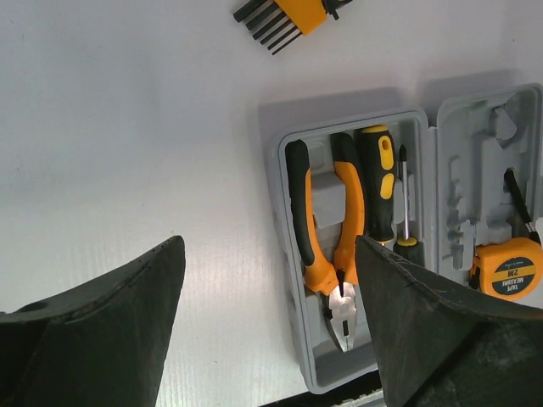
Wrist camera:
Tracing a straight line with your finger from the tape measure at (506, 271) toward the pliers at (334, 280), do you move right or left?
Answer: left
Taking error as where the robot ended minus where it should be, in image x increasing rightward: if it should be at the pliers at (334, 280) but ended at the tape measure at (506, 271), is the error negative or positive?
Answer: positive
